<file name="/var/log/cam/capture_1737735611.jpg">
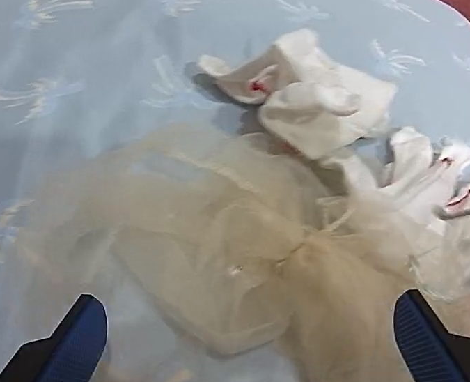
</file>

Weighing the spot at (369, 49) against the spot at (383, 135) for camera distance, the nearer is the spot at (383, 135).
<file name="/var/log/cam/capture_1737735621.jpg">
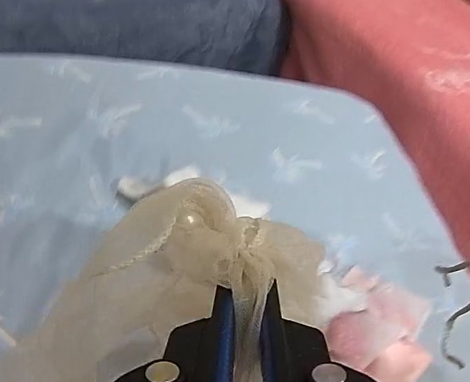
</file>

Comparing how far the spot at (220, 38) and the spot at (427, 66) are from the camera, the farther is the spot at (220, 38).
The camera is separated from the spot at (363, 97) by 600 mm.
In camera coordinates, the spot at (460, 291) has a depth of 340 mm.
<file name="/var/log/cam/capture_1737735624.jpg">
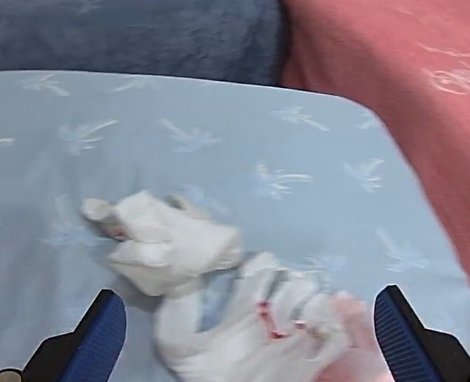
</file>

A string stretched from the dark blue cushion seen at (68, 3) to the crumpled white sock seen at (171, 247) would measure 461 mm.
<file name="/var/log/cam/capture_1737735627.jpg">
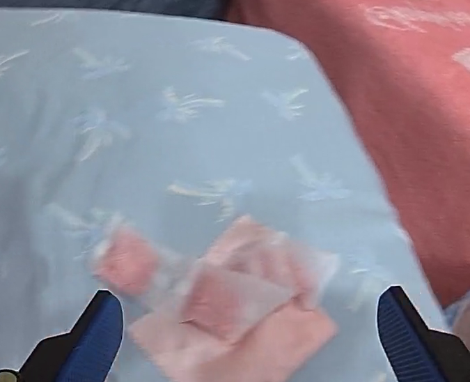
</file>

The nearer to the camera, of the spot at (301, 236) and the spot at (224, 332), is the spot at (224, 332).
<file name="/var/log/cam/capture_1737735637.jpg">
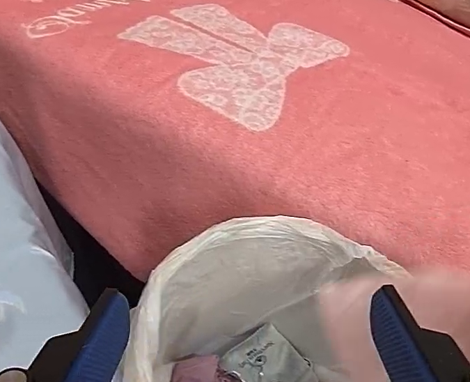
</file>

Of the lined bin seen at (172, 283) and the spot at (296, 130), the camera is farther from the spot at (296, 130).
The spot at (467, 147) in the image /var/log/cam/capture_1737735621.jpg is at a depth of 475 mm.
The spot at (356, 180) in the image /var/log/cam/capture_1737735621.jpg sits 399 mm from the camera.
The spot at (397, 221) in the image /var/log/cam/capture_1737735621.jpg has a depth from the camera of 376 mm.
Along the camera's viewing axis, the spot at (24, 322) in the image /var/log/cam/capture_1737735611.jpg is 148 mm out.
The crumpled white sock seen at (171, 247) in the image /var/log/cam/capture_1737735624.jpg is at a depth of 225 mm.
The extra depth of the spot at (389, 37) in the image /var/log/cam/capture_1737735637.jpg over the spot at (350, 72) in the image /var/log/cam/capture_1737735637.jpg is 112 mm.
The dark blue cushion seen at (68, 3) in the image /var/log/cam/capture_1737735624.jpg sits 523 mm from the camera.
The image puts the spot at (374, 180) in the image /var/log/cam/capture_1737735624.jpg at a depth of 388 mm.
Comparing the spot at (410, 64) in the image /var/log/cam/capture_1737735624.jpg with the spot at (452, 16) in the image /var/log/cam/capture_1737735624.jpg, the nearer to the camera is the spot at (410, 64) in the image /var/log/cam/capture_1737735624.jpg.
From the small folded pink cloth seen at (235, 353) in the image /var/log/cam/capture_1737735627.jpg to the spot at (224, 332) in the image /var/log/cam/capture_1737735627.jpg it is 13 mm.
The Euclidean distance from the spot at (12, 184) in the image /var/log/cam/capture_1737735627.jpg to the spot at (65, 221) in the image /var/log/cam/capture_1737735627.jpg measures 46 mm.
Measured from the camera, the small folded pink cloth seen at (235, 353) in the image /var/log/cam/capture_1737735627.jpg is 222 mm away.
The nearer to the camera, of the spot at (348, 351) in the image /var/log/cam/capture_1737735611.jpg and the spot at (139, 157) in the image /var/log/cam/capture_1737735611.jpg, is the spot at (348, 351) in the image /var/log/cam/capture_1737735611.jpg.
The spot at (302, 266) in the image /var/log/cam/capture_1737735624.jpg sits 302 mm from the camera.
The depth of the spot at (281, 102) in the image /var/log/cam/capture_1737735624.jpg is 439 mm.
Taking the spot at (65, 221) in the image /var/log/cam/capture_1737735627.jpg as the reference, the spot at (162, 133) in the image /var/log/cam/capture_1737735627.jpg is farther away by 66 mm.
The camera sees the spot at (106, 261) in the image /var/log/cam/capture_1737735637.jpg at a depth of 557 mm.
